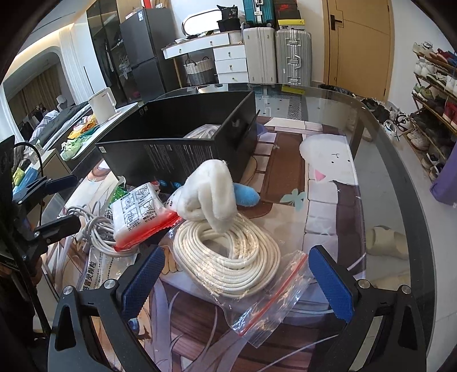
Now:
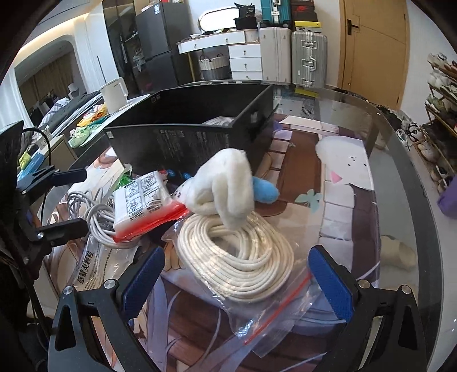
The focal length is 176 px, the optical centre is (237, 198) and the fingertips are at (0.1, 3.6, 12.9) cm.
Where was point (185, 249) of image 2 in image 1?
[180, 253]
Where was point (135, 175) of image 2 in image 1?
[129, 186]
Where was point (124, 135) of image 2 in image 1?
[116, 149]
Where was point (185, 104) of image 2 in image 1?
[172, 114]
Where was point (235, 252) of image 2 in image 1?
[226, 253]
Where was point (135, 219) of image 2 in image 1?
[133, 228]
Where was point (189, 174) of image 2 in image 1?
[179, 183]
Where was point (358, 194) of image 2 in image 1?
[342, 190]
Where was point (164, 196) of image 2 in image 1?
[157, 206]
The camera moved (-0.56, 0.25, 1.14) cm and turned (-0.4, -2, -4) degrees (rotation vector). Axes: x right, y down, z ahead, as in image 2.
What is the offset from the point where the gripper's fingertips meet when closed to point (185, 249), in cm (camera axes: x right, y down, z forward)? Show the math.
Match in image 1: (180, 253)
Lens distortion: small
Without the rotation = (180, 253) rotated by (0.4, 2, 4) degrees = (183, 247)
Parallax in x = 183 - 185 = -2 px, too small to triangulate
Estimated depth ~ 10.8 cm
Right of the camera ~ -3.4 cm
Down from the camera ~ 3.3 cm
From the fingertips = (right, down, depth) - fingertips = (-3.4, 3.3, 10.8) - (0.1, 3.6, 12.9) = (-3.5, -0.3, -2.1) cm
Between the fingers? maybe
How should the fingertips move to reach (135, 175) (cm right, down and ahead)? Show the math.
Match in image 1: (129, 186)
Lens distortion: too large to triangulate
Estimated depth ~ 19.9 cm
Right of the camera ~ -13.2 cm
Down from the camera ~ -3.0 cm
From the fingertips = (right, down, depth) - fingertips = (-13.2, -3.0, 19.9) - (0.1, 3.6, 12.9) = (-13.3, -6.6, 7.0) cm
Between the fingers? no
